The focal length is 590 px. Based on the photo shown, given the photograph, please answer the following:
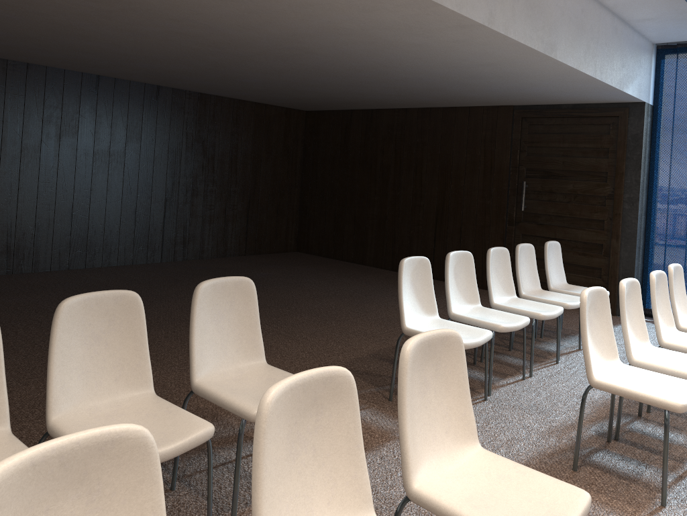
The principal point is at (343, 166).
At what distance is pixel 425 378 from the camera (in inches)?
81.2

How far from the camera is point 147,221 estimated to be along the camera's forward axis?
26.6 ft

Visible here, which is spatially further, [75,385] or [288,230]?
[288,230]

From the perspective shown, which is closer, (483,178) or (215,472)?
(215,472)

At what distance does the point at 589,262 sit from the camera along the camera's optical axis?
275 inches

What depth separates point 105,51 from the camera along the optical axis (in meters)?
5.75

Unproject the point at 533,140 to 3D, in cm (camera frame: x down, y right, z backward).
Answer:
(-34, 244, -753)

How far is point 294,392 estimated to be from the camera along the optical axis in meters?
1.53

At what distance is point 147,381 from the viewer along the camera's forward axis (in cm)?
243

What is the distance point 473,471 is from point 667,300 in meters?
2.88

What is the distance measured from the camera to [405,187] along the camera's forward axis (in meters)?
8.77

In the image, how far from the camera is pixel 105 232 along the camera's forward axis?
7.65 m

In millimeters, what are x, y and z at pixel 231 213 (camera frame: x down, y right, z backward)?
(730, -1740, -9160)

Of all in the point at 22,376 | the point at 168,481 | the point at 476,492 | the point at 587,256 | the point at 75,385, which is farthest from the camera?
the point at 587,256

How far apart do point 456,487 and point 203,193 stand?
24.0ft

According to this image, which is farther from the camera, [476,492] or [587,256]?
[587,256]

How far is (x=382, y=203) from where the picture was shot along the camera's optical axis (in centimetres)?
906

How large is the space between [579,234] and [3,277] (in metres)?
6.71

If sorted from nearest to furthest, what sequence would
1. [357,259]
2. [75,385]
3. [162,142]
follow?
1. [75,385]
2. [162,142]
3. [357,259]

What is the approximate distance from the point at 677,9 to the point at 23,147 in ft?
23.2

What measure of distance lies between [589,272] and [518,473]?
5553 mm

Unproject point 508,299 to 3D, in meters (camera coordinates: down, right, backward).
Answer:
(1.11, 1.38, -4.92)

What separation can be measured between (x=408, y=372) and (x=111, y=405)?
4.00ft
